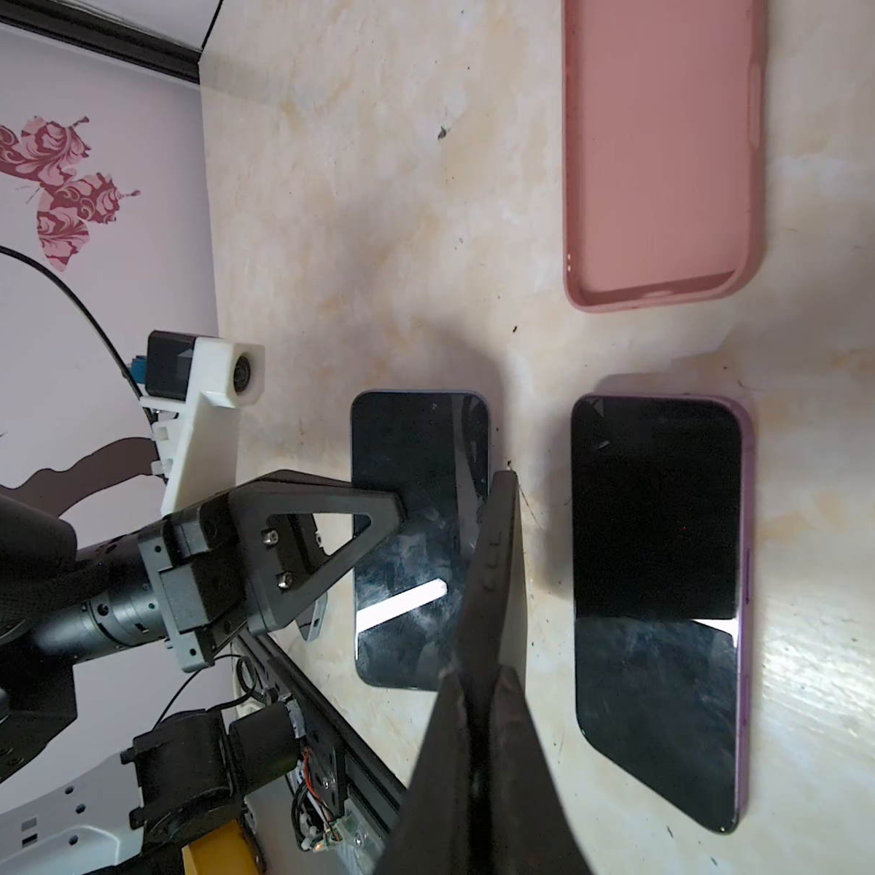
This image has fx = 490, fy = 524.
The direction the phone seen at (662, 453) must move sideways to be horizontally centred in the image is left.
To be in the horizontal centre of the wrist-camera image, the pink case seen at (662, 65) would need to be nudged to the left.
